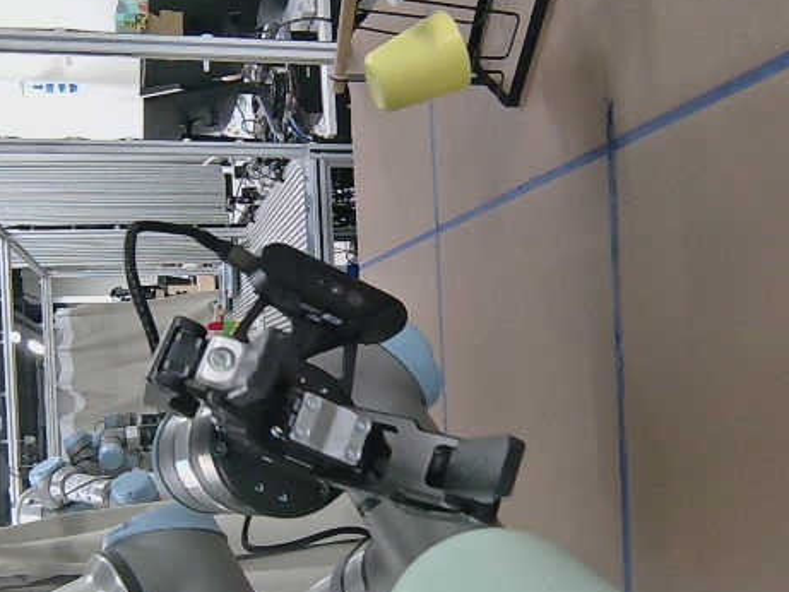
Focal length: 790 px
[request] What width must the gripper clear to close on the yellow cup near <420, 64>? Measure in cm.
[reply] 6.4 cm
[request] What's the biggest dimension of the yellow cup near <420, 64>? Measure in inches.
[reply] 3.7 in
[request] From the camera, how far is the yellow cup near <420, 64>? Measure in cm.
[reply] 73.1 cm
